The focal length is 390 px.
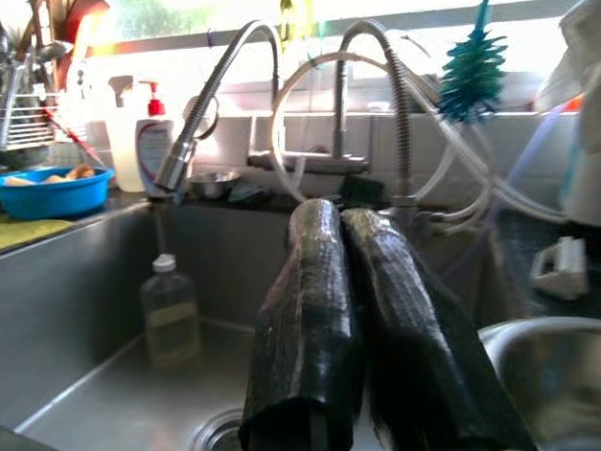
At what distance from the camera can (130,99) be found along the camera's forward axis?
642 mm

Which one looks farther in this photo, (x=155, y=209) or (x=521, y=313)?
(x=155, y=209)

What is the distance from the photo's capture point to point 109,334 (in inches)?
22.70

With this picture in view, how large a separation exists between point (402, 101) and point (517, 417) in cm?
33.4

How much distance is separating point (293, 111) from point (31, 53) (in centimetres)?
43.8

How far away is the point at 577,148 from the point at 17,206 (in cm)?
66.4

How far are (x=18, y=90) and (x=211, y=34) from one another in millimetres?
331

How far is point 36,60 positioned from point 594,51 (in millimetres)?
750

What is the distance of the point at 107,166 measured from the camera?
69.0 cm

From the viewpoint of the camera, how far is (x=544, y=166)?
17.48 inches

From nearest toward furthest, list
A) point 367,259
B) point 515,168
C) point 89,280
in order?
point 367,259 < point 515,168 < point 89,280

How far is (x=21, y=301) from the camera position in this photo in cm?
45.2

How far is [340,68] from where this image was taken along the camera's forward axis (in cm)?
49.1

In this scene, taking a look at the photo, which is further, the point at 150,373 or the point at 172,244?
the point at 172,244

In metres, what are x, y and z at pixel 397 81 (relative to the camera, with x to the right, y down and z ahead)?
(0.091, -0.135, 0.360)

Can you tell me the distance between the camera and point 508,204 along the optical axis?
1.411 feet

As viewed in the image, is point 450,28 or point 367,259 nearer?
point 367,259

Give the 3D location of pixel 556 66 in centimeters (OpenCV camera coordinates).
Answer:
(27.1, -16.8, 40.5)

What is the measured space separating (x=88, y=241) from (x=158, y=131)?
0.200m

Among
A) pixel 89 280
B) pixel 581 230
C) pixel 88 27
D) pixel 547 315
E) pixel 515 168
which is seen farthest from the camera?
pixel 88 27

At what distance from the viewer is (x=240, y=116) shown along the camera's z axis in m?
0.597

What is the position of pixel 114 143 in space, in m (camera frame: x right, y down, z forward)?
(-0.318, -0.141, 0.657)

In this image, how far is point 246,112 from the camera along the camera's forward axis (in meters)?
0.597
